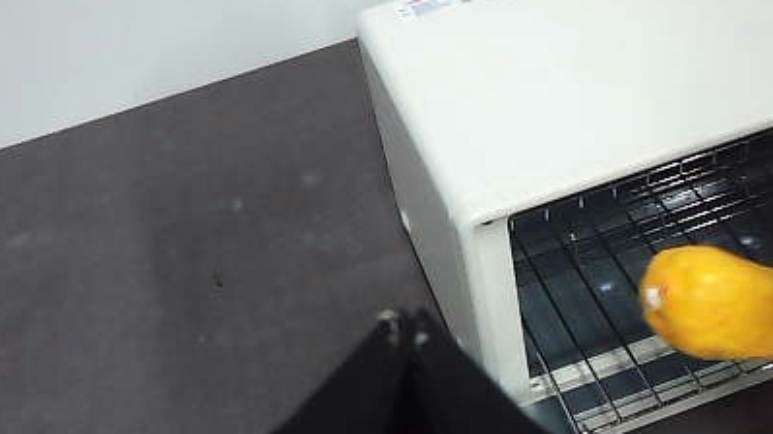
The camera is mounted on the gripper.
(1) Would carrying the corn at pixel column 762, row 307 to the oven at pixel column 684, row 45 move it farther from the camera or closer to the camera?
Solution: farther
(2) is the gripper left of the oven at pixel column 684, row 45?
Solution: yep
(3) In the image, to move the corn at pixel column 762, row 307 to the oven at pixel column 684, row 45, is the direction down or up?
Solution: up
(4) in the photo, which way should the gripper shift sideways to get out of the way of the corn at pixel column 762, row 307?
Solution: left
